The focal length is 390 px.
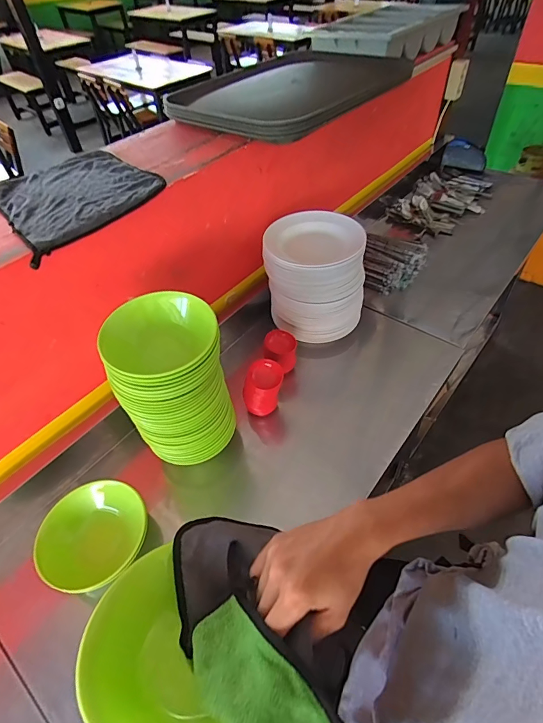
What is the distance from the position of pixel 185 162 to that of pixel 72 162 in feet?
0.80

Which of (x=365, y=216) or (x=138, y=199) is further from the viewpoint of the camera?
(x=365, y=216)

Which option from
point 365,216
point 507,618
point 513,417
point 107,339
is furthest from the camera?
point 513,417

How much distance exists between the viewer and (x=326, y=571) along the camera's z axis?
326 mm

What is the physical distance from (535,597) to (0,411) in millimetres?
755

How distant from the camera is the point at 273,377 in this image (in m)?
0.76

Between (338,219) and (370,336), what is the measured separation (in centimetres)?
30.4

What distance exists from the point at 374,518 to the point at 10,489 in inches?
27.20

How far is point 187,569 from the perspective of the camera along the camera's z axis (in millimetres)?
380

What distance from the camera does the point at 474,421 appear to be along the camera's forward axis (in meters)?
1.78

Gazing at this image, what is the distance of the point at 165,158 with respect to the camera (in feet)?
2.62

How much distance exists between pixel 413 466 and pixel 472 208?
102.4 centimetres

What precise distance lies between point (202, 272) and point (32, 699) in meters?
0.80

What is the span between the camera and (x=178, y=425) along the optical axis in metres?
0.64

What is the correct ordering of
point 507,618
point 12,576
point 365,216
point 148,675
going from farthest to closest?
point 365,216
point 12,576
point 148,675
point 507,618

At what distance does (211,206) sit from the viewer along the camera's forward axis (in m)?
0.82

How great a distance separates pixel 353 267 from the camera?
86.2 cm

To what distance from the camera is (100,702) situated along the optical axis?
28.6 centimetres

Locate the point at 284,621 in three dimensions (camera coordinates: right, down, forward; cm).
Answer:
(1.0, 20.4, 30.8)

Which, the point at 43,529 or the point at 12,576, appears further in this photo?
the point at 12,576

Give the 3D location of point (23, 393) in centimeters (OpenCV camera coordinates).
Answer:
(-43.2, 5.5, 68.6)

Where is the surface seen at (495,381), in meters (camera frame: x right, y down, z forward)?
(1.035, 0.090, 1.820)

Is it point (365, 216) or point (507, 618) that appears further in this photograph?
point (365, 216)
